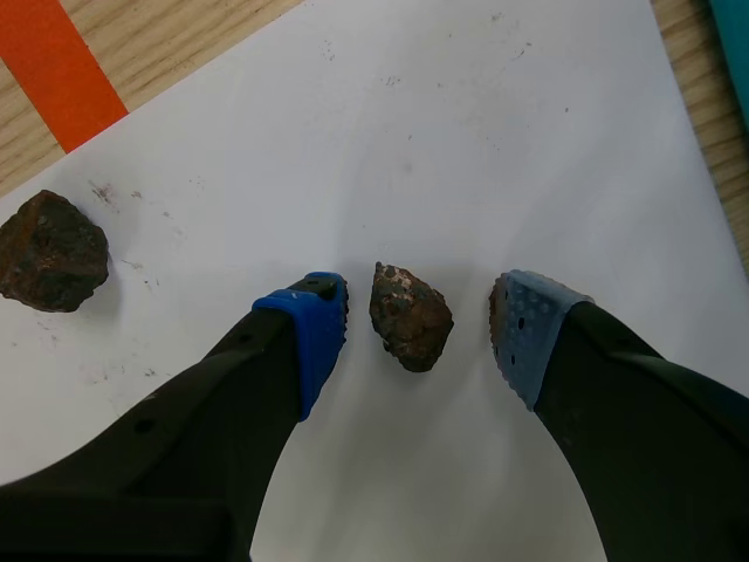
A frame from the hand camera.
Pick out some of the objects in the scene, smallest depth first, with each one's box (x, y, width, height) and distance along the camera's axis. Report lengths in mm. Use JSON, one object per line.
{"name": "brown rock", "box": [370, 262, 84, 110], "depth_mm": 103}
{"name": "brown rock", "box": [0, 191, 108, 120], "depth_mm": 105}
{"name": "orange tape strip", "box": [0, 0, 128, 152], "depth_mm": 108}
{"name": "white paper sheet", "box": [0, 0, 749, 562], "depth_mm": 111}

